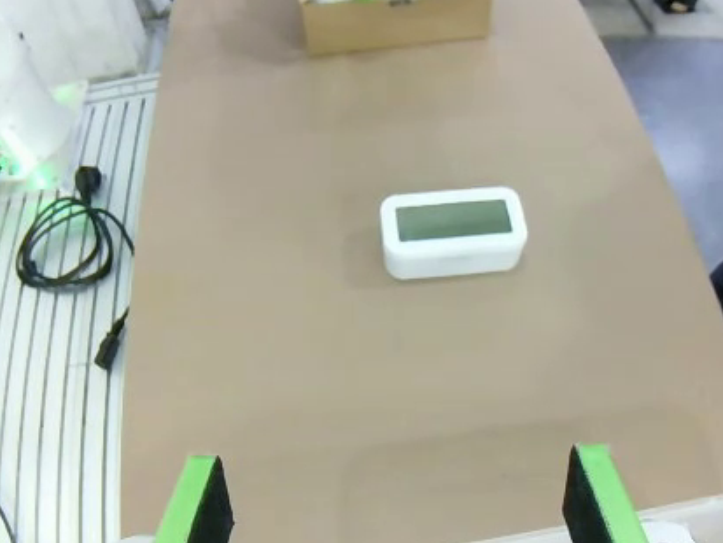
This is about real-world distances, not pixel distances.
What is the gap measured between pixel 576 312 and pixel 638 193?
0.577 ft

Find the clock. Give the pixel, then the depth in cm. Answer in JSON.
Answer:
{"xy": [456, 232], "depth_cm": 60.2}

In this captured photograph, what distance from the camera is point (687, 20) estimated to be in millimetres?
2221

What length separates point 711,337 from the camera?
0.56 metres

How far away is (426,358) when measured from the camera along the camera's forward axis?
0.57 metres

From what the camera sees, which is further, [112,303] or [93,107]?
[93,107]

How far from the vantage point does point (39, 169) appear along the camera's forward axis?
2.937ft

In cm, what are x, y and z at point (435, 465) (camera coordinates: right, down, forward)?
(6.2, 16.4, 52.2)

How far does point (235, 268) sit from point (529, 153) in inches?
13.68

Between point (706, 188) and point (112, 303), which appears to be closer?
point (112, 303)

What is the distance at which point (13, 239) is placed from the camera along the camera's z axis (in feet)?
2.79

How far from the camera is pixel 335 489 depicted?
1.692 ft

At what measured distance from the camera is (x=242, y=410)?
21.94 inches

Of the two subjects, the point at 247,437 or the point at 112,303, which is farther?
the point at 112,303

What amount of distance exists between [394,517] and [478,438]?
0.10m

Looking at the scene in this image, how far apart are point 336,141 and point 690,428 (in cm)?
48.4

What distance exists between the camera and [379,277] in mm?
622

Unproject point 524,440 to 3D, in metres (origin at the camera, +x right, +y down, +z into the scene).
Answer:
(0.140, 0.146, 0.527)
